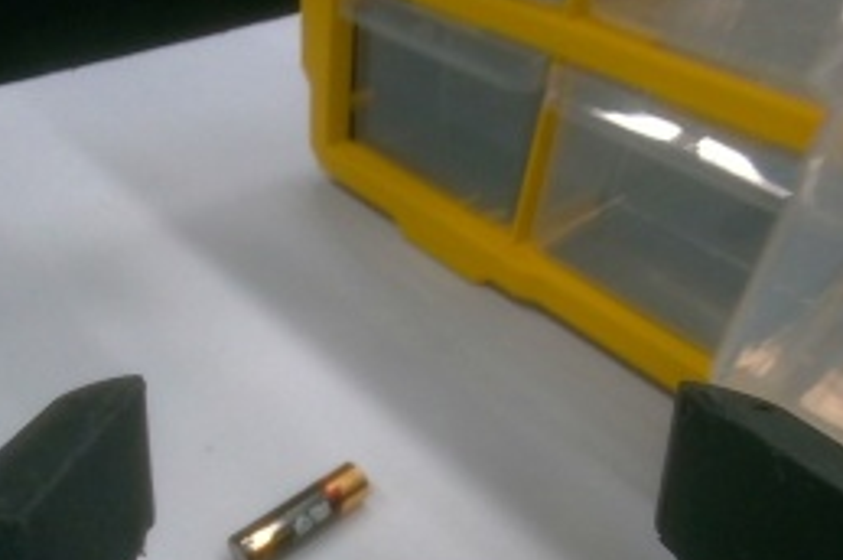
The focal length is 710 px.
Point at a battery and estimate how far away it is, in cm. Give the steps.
Pixel: (301, 519)
Edge pixels: (239, 558), (363, 475)
Apparent size = √((363 − 239)² + (558 − 475)²) = 149 px
Actual size ≈ 4.9 cm
Depth = focal length × actual size / apparent size = 710 × 4.9 / 149 = 23.3 cm
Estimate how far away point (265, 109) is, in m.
0.456
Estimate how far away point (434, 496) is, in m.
0.245
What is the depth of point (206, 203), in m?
0.374
